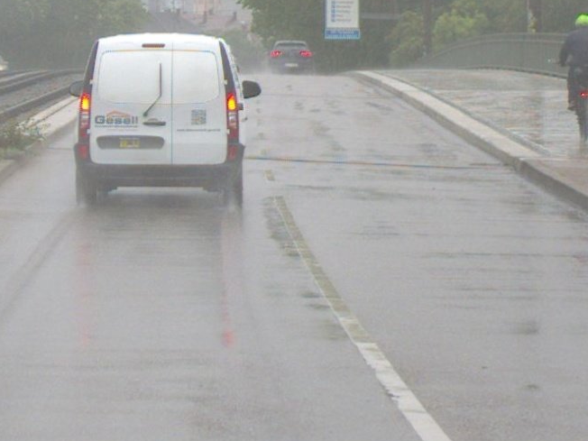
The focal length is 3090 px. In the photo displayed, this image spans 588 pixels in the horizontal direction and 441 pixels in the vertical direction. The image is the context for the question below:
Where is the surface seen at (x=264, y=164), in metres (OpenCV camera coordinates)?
(-0.29, -0.55, 30.88)

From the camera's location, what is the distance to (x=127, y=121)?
31.0 metres

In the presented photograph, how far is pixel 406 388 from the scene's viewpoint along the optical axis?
48.1 ft

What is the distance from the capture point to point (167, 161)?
3099 centimetres

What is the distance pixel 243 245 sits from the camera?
31.2m

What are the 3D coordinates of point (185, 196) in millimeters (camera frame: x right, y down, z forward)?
(-1098, -244, 31298)

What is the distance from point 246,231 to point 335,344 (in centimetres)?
1452

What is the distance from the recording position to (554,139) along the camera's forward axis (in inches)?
1706

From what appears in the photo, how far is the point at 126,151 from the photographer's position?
101 feet

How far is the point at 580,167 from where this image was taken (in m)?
36.5

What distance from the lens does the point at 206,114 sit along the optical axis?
1219 inches

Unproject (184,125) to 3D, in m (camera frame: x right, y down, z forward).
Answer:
(-1.10, -0.94, 30.93)

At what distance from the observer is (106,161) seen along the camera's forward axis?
31.0 metres
